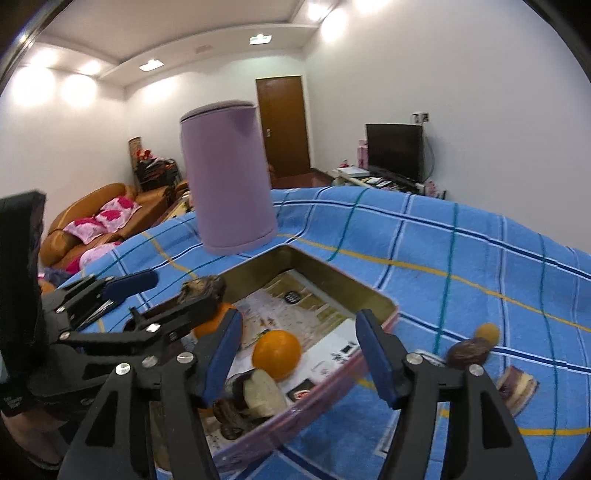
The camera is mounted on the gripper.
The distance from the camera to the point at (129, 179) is 318 cm.
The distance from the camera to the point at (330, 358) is 17 cm.
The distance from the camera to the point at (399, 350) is 8 cm.
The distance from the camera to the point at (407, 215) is 30 cm.
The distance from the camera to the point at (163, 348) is 10 cm.
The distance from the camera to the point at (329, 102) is 279 cm.
